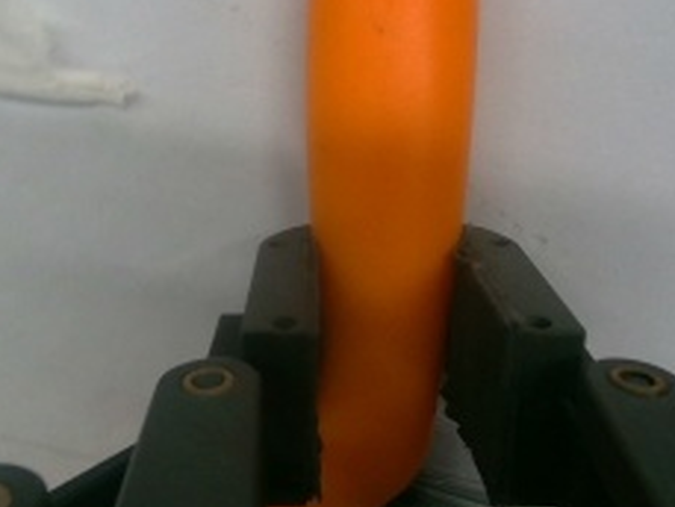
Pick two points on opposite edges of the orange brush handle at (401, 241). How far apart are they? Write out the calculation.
Actual span ~ 1.9 cm
Edge pixels: (313, 235), (454, 245)
Span in the image = sqrt((454 - 313)**2 + (245 - 235)**2) = 141 px
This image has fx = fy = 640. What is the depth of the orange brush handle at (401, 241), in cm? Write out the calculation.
Distance = focal length * actual span / span in the image = 640 * 1.9 / 141 = 8.6 cm
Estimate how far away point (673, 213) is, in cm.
10.7
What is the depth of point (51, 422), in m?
0.12
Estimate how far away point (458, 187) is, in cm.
8.5
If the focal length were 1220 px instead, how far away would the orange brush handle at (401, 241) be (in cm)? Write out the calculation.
Distance = focal length * actual span / span in the image = 1220 * 1.9 / 141 = 16.4 cm
